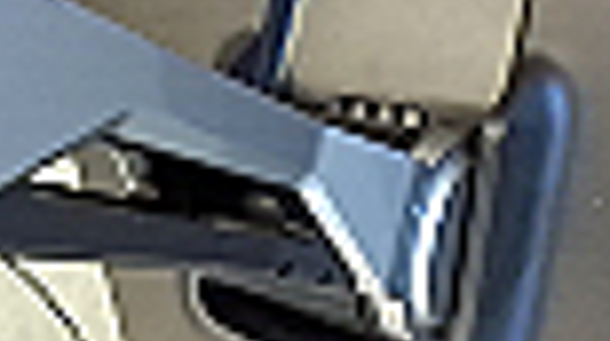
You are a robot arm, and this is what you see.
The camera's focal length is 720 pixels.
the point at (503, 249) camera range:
15.4 inches.
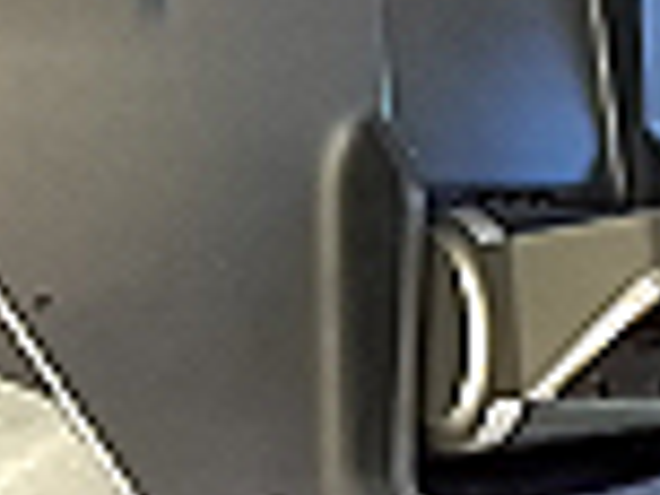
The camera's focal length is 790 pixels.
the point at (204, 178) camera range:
16.0 inches.
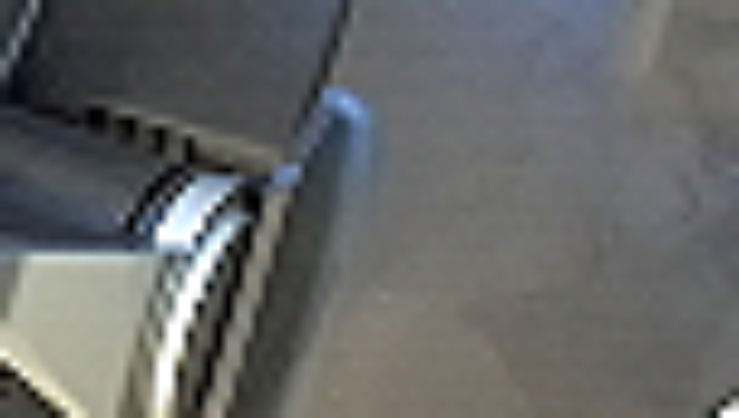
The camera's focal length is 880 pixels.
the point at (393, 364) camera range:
15.7 inches.
